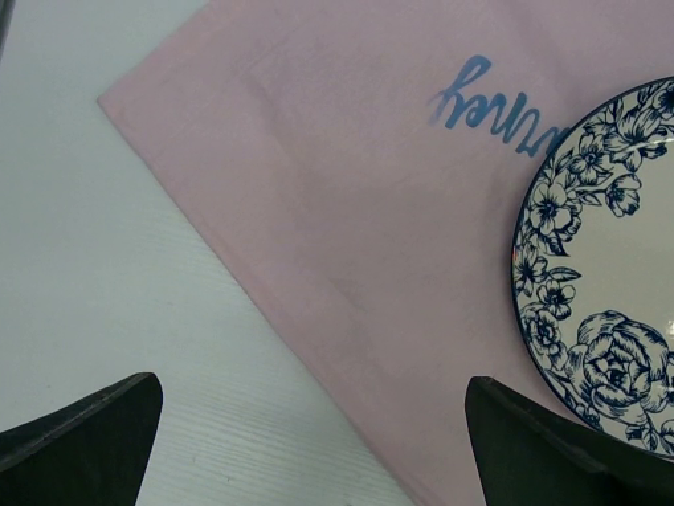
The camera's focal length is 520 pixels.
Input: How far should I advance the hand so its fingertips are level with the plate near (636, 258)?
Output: That'd be 14.1cm.
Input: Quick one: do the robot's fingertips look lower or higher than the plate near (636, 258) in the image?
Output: In the image, the robot's fingertips appear lower than the plate near (636, 258).
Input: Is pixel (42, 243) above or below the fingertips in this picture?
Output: In the picture, pixel (42, 243) is above the fingertips.
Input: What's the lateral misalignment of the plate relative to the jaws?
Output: Estimate: 18.4cm to the right.
